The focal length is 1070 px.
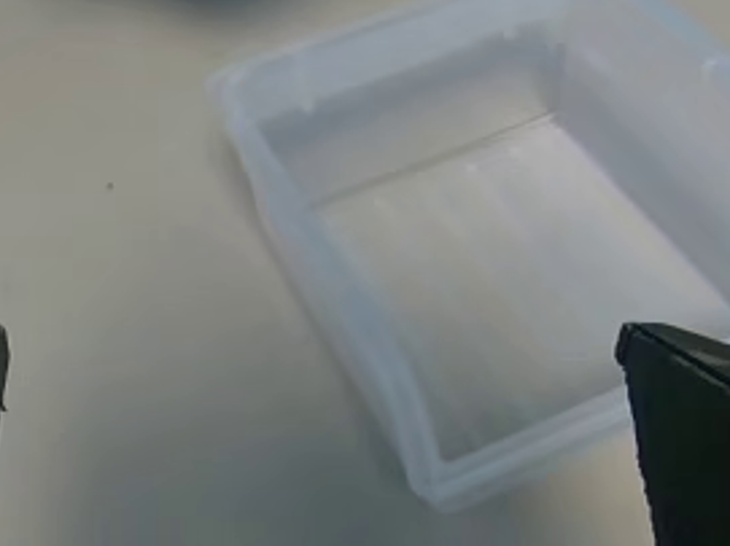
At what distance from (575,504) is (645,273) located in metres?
0.064

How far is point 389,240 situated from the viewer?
0.267m

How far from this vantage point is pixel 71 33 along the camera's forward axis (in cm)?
33.8

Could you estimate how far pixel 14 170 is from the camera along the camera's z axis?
0.970 ft

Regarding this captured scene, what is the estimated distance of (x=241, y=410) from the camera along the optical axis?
23.9cm

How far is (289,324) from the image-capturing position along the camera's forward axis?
25.5 cm

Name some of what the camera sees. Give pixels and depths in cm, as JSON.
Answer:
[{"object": "box", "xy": [542, 235], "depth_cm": 26.8}]

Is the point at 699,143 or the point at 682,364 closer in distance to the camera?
the point at 682,364

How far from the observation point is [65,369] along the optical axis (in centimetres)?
24.8

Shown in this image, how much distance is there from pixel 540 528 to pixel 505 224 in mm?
82

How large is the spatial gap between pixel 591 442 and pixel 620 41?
11.6 centimetres

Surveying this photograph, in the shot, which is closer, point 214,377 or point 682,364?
point 682,364

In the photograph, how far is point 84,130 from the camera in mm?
305

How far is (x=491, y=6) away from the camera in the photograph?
0.288 meters

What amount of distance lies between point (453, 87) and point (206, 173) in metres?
0.071

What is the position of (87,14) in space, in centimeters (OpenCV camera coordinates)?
(-9.2, -8.6, 34.4)

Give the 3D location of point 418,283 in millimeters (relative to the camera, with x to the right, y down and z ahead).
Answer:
(12, 3, 258)
